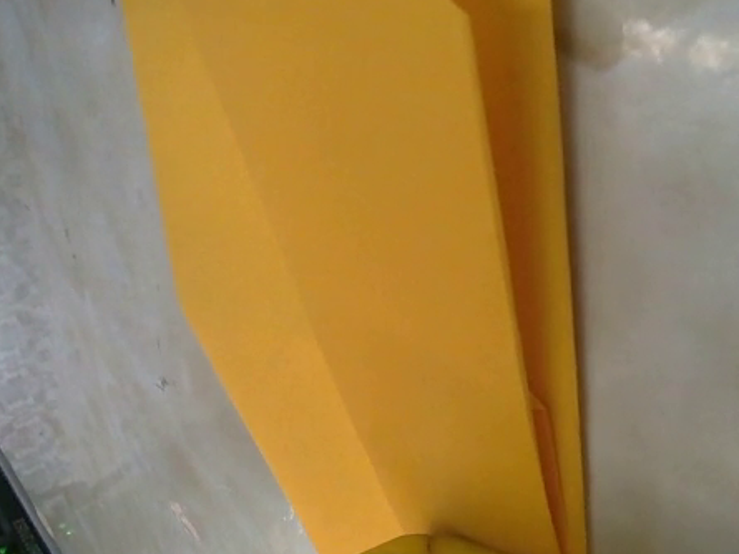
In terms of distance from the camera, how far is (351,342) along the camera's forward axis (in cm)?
9.3

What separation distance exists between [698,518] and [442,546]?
35mm

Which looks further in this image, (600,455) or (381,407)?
(381,407)

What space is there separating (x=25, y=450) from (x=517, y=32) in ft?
1.153

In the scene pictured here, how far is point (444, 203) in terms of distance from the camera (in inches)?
2.86

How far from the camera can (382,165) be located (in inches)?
3.11

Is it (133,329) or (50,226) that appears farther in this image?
(50,226)

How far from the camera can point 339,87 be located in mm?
82

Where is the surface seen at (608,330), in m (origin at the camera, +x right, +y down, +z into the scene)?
(0.024, 0.005, 0.062)

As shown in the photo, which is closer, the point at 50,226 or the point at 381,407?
the point at 381,407

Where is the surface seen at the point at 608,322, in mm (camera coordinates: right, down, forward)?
(23, 4, 62)

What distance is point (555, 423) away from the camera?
69 mm

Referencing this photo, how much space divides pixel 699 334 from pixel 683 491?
0.016 meters

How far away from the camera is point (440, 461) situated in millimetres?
83

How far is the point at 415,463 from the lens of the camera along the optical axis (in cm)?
8.8

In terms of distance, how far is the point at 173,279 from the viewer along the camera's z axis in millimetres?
140

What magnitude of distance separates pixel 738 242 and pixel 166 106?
0.101 metres
